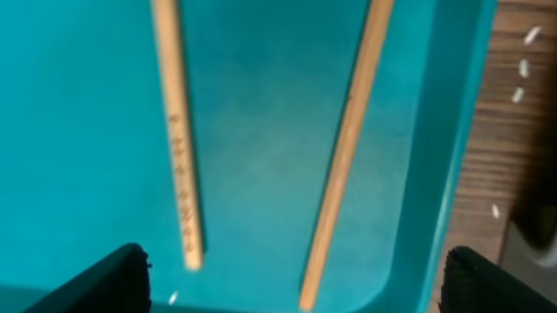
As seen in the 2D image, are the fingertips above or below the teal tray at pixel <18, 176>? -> Below.
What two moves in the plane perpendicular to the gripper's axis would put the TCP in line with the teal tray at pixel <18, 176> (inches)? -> Left: 4.7 in, down: 1.3 in.
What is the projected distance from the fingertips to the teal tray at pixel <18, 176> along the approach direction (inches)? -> 3.4 in.
